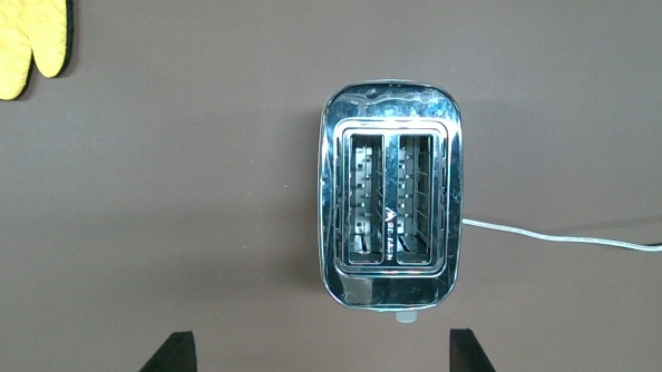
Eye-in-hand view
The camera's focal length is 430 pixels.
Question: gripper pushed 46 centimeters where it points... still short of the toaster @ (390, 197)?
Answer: no

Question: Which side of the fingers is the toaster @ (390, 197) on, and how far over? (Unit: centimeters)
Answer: right 5.5

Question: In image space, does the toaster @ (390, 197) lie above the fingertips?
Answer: yes

